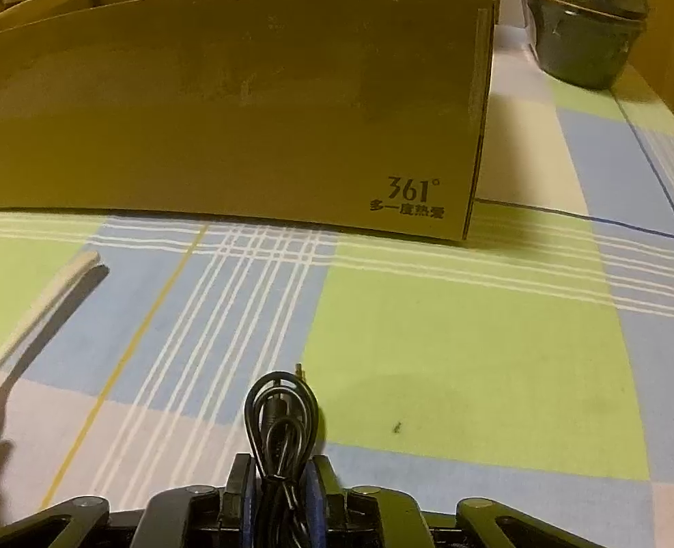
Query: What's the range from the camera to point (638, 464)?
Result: about 0.165m
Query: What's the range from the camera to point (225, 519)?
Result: about 0.089m
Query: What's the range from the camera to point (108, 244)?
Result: about 0.269m
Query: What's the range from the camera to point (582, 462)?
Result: about 0.167m
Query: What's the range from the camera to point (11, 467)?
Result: about 0.161m
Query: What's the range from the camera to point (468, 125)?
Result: about 0.216m
